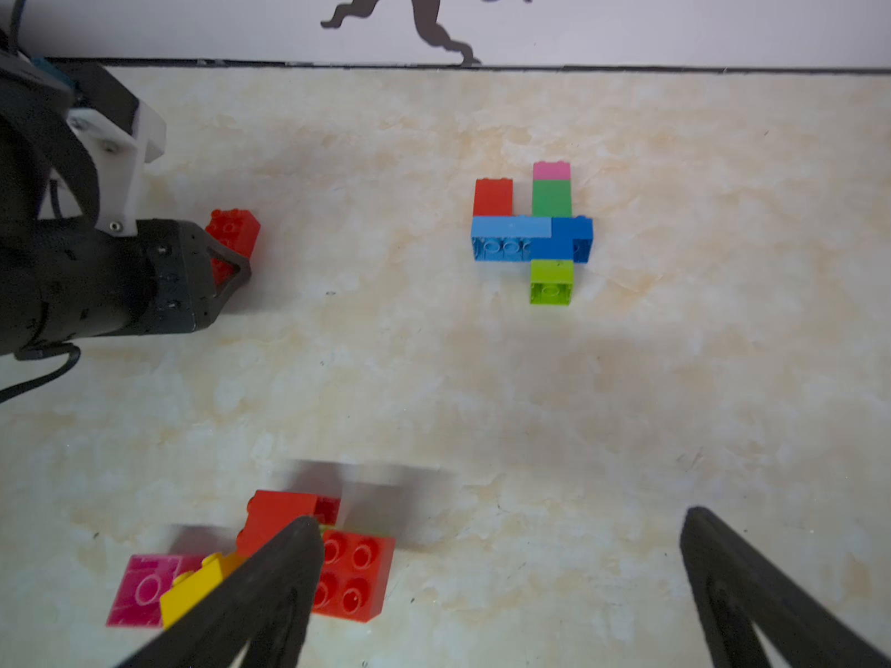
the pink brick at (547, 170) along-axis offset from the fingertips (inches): 11
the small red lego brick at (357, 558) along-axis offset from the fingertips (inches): 2
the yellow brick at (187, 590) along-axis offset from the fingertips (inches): 2
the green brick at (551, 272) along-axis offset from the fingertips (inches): 8
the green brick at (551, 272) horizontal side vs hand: right
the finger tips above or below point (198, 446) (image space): below
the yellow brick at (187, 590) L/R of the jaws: left
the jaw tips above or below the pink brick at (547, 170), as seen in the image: below
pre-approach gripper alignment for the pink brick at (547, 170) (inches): 1 to the right, 2 up
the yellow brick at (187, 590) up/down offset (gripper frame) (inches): 5 down
